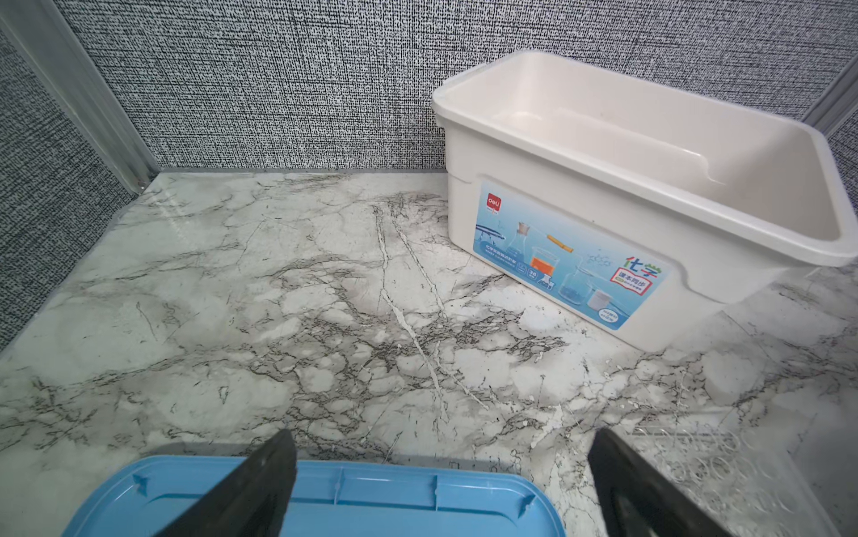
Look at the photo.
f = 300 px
In the wrist view, how should the gripper be shifted to sit in line with the lid at (x=325, y=502) (inches)? Reply in plain English. Jog 3.3 inches left and 6.0 inches down.
